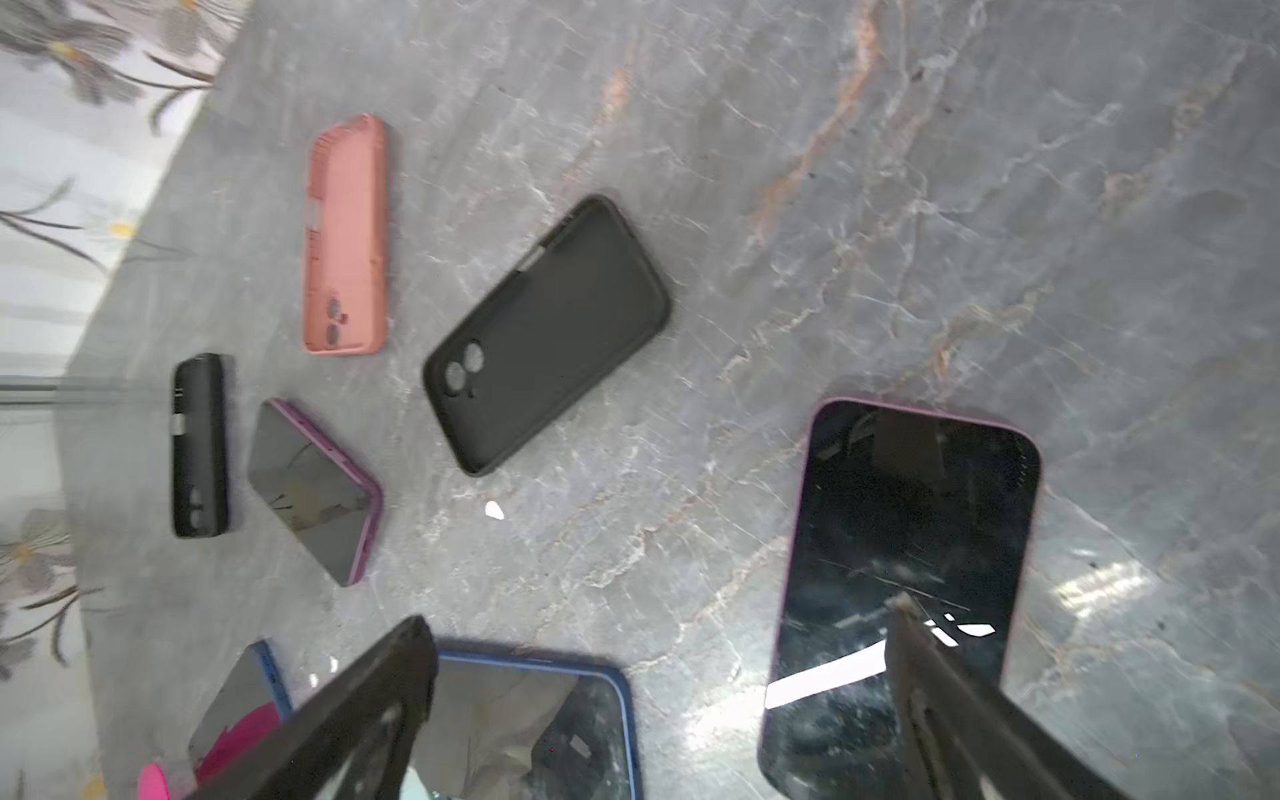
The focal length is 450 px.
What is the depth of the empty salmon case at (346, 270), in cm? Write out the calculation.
True size ~ 15.4 cm
Edges: (345, 356), (348, 121)
Apparent size = sqrt((348 - 345)**2 + (356 - 121)**2) = 235 px
Distance = focal length * true size / apparent size = 450 * 15.4 / 235 = 29.5 cm
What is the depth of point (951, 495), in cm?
15.3
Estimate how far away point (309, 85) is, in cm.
34.6
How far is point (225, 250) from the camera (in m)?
0.401
